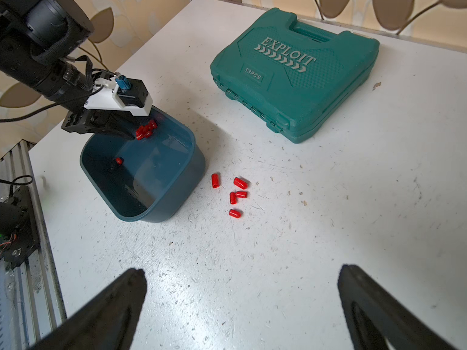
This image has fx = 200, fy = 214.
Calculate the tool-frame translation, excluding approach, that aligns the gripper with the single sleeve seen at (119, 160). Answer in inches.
10.1 in to the left and 3.9 in down

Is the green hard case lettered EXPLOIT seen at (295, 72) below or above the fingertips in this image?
above

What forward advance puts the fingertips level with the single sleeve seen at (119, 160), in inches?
13.0 in

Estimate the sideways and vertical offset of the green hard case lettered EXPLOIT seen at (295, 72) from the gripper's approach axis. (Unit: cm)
9.0 cm to the right and 6.7 cm up

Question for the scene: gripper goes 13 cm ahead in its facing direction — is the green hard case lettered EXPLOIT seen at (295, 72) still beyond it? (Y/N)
Y

